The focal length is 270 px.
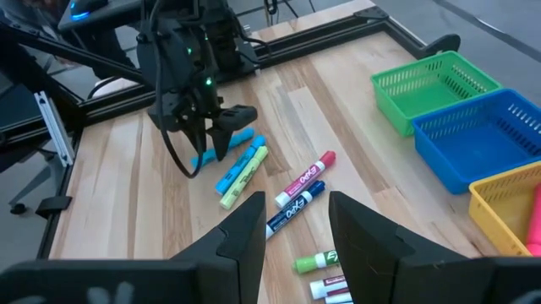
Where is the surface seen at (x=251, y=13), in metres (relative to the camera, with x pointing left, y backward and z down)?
(0.201, -2.719, -1.387)

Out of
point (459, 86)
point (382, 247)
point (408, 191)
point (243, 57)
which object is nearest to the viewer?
point (382, 247)

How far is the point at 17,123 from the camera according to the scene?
2.086 ft

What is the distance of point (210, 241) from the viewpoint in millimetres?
66

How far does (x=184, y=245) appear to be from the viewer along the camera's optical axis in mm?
394

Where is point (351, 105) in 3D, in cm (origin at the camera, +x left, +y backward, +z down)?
(-14.6, -50.3, -8.7)

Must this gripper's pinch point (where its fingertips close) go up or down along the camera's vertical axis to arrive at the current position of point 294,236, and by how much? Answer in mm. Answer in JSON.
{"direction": "down", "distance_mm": 95}

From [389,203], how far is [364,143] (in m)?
0.11

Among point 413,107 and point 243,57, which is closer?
point 413,107

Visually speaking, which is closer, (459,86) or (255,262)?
(255,262)

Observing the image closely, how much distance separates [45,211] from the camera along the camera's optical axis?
47.2 centimetres

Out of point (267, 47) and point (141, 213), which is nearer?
point (141, 213)

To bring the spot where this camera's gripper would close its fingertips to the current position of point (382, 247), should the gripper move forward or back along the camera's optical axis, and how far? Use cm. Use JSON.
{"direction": "back", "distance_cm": 4.4}

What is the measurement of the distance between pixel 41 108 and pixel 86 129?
91mm

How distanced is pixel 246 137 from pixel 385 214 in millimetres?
258

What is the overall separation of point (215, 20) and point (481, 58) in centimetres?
191.8

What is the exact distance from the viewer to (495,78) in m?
1.61

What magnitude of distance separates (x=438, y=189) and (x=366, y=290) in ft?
1.19

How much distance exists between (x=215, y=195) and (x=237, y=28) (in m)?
0.35

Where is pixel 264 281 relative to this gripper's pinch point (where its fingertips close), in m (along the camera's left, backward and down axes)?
(0.020, -0.235, 0.143)

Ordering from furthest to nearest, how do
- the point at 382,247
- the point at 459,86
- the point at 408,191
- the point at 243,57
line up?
the point at 243,57 → the point at 459,86 → the point at 408,191 → the point at 382,247

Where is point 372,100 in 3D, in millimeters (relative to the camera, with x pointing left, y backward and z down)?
(-184, -502, -97)

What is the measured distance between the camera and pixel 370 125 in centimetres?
46.6

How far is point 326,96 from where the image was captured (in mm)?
529

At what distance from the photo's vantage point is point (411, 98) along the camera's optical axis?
481 mm

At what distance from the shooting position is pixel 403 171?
15.78 inches

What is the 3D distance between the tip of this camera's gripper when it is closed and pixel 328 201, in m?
0.30
